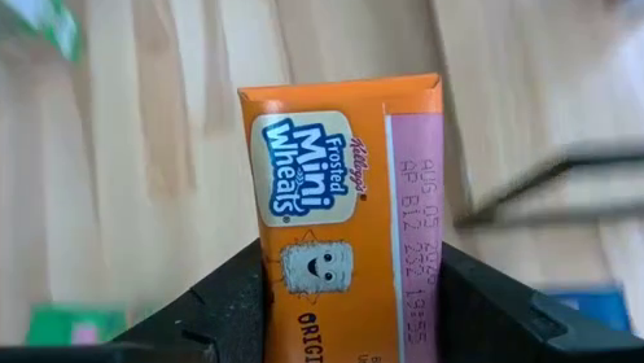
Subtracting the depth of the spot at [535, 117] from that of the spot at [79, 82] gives 2.7 inches.
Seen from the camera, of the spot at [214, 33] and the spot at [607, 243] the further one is the spot at [214, 33].
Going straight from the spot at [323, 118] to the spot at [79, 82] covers 15.5 inches.
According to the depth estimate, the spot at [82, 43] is 16.0 inches from the camera.
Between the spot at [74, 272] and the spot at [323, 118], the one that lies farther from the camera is the spot at [74, 272].
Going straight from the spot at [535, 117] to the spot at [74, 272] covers 15.4 inches.
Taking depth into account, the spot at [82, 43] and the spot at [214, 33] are 5.1 inches apart.
